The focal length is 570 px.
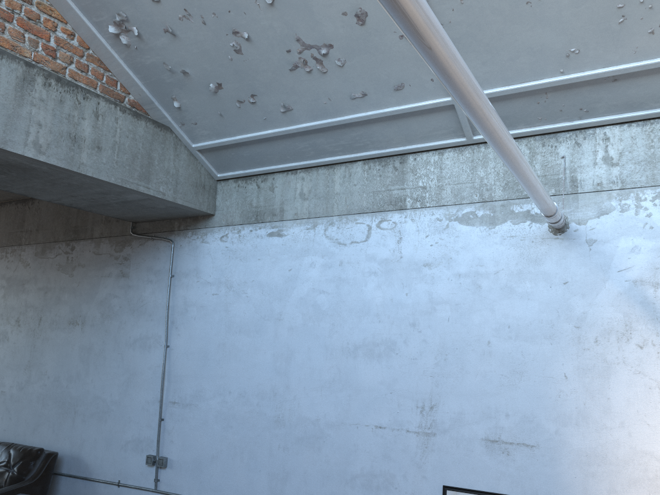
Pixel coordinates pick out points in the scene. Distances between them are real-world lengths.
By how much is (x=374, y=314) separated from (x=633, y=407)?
1924mm

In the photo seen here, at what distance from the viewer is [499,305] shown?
417cm

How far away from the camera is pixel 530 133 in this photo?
4.22 metres

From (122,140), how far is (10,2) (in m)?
1.20

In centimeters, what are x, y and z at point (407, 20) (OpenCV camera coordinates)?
(20, -59, 148)

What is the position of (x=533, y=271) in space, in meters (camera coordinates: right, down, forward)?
(1.46, 0.17, 4.10)

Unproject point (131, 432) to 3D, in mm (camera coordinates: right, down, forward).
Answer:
(-1987, 1852, 5711)

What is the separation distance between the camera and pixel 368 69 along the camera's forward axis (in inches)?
162

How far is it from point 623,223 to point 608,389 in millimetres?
1113

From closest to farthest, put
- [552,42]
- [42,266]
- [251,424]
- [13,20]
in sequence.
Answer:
1. [552,42]
2. [13,20]
3. [251,424]
4. [42,266]

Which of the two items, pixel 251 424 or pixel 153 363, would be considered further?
pixel 153 363

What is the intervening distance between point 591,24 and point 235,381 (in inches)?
155

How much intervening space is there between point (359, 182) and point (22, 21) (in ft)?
9.12

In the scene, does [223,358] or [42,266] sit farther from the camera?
[42,266]

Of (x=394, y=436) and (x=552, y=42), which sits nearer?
(x=552, y=42)

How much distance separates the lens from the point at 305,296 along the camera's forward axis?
16.3ft

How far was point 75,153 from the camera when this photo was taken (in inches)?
167

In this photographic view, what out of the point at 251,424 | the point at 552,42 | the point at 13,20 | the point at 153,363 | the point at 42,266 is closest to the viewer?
the point at 552,42

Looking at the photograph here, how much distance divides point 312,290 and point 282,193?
3.16 feet

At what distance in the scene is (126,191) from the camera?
15.7ft

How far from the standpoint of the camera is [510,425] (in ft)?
13.2

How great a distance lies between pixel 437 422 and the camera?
426cm

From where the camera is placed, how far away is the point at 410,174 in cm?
468
